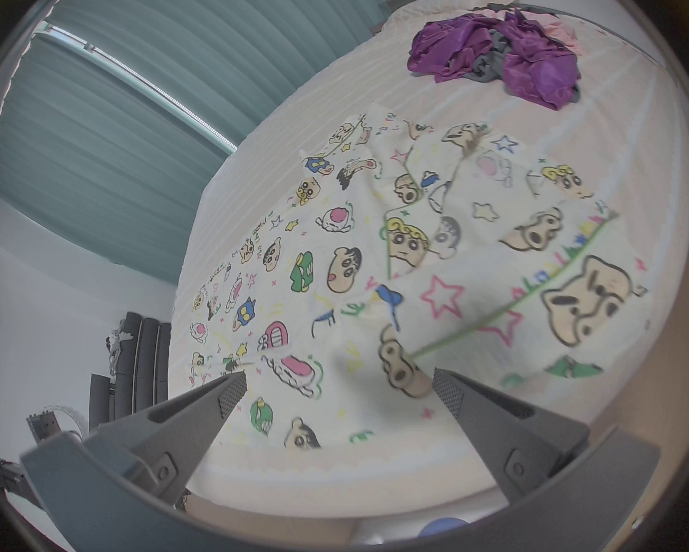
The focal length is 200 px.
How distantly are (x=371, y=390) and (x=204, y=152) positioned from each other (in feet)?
5.792

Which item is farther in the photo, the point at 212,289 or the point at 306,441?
the point at 212,289

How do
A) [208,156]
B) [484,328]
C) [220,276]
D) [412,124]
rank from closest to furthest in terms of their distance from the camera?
[484,328]
[412,124]
[220,276]
[208,156]

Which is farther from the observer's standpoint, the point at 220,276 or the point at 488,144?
the point at 220,276

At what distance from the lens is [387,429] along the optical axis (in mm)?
111

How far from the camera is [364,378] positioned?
0.129 meters

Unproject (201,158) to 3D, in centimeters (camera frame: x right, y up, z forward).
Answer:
(-107.5, 89.5, 114.9)

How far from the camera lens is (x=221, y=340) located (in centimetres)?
27.5

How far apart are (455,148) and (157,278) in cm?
259.2

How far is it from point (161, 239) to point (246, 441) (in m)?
2.153

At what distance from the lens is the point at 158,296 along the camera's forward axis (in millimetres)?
1550

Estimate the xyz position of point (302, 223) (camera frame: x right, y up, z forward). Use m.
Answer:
(-0.057, 0.072, 0.265)

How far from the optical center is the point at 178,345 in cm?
40.6

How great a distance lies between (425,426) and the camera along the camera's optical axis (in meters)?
0.103

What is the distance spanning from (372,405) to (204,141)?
175.9 centimetres

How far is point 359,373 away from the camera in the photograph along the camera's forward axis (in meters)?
0.133

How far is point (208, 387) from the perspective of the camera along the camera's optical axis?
60 mm

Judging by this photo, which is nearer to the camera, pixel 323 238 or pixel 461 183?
pixel 461 183

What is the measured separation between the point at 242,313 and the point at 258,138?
83.5 centimetres

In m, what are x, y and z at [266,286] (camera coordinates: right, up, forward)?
(-0.106, -0.014, 0.259)

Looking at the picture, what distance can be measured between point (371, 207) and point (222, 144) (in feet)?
5.109

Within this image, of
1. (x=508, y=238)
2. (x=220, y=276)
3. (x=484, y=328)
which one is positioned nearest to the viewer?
(x=484, y=328)

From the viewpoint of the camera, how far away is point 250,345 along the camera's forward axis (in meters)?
0.225
